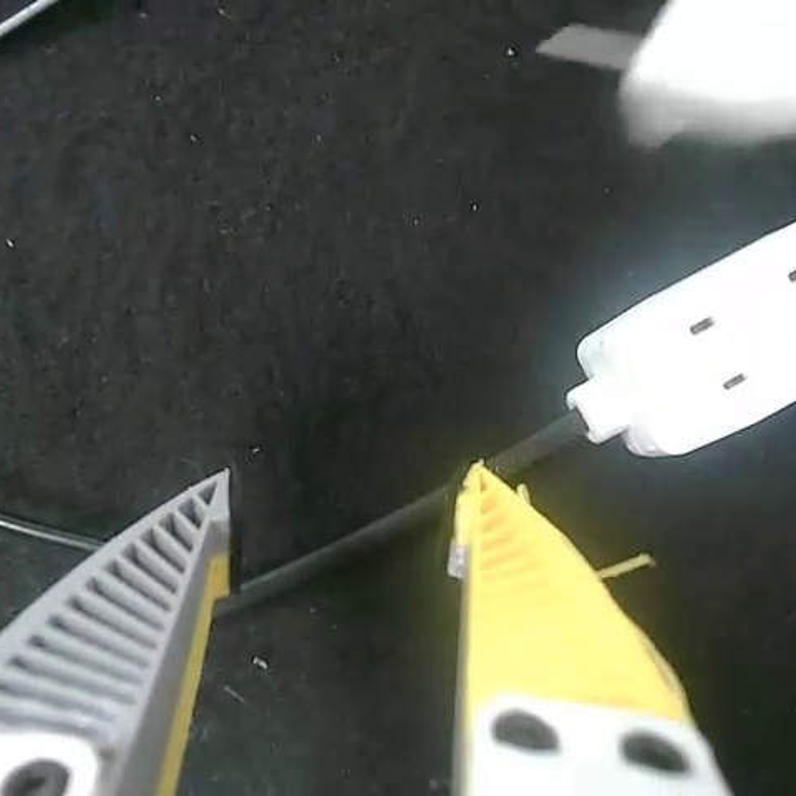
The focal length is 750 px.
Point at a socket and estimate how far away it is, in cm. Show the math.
Location: (727, 367)
Edge pixels: (680, 280), (756, 424)
Size in pixels = √((756 - 680)² + (424 - 280)²) = 163 px
True size ≈ 3.0 cm
Depth = focal length × true size / size in pixels = 750 × 3.0 / 163 = 13.8 cm
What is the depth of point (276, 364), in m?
0.16
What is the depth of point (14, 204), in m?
0.16
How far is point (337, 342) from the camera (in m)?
0.16
